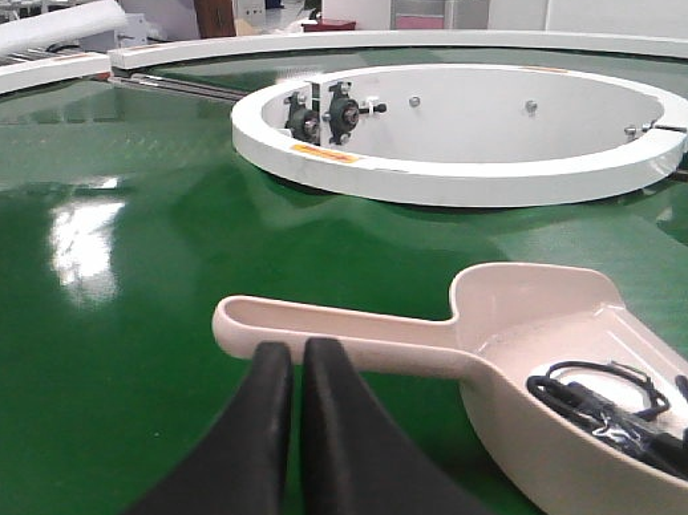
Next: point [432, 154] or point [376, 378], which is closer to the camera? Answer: Point [376, 378].
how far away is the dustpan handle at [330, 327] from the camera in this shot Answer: 30.9 centimeters.
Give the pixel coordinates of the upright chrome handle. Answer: This image doesn't seem to have an upright chrome handle in it.
